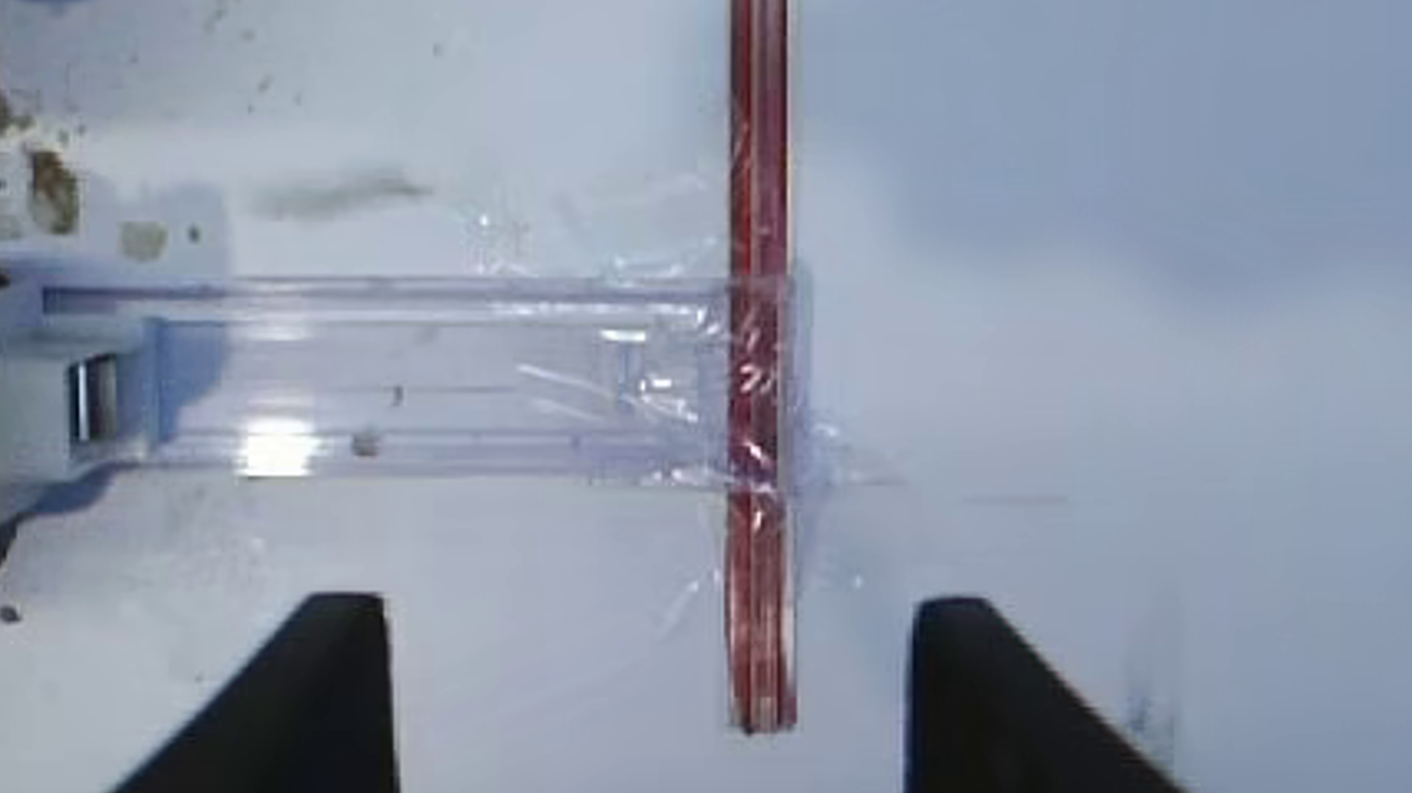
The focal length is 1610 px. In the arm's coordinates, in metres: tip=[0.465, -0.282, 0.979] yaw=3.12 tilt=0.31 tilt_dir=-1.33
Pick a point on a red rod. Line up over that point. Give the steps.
Red rod: at (758, 527)
Spot straight below the gripper: (725, 388)
Gap right in the picture ~ 0.007 m
Gap up in the picture ~ -0.025 m
Picture right, in the arm's axes = (cos(yaw), sin(yaw)) = (cos(3.12), sin(3.12)) = (-1.000, 0.022)
Picture up, in the arm's axes = (-sin(yaw), cos(yaw)) = (-0.022, -1.000)
Move = gap right * picture right + gap up * picture up = 0.007 * (-1.000, 0.022) + (-0.025) * (-0.022, -1.000) = (-0.006, 0.025) m
Target = tip + move = (0.465, -0.282) + (-0.006, 0.025) = (0.459, -0.257) m
Distance to move = sqrt((-0.006)**2 + 0.025**2) = 0.026 m
Already lined up (within 0.02 m)? 0.026 >= 0.02, so no
